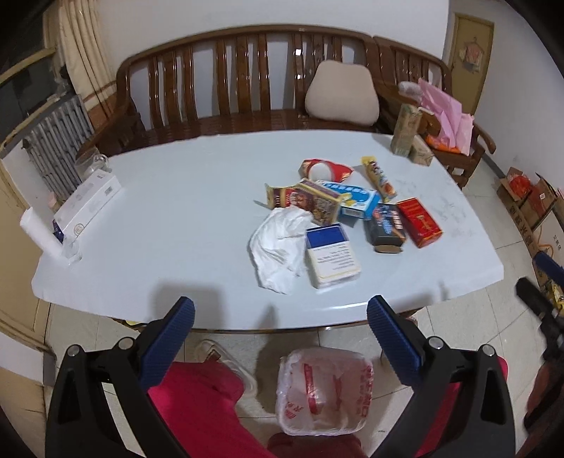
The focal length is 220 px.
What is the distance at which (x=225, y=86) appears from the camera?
3.411 ft

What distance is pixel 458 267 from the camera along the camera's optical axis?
0.28 metres

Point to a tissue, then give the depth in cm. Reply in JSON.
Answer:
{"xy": [279, 246], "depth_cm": 28.3}

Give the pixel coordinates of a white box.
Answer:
(90, 204)

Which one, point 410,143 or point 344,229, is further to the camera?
point 410,143

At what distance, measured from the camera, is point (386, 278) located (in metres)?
0.28

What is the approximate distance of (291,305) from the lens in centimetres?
26.2

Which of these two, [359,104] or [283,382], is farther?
[359,104]

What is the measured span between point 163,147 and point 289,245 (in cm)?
48.6

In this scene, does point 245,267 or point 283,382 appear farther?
point 283,382

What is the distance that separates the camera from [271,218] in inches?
12.06

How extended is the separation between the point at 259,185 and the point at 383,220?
0.743ft

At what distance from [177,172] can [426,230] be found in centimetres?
50.5

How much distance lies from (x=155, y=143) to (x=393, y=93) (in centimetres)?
135.5

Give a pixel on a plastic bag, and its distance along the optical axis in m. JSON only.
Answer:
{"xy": [324, 391], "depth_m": 0.560}

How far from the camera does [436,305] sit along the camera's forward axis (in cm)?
73.4

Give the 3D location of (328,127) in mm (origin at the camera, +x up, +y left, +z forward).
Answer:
(578, -251, 1018)

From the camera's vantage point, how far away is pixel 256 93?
1.10m

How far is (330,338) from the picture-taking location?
0.70 m

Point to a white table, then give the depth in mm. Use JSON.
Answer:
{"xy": [169, 211], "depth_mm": 359}

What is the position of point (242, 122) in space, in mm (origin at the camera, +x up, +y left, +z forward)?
(639, 210, 1070)
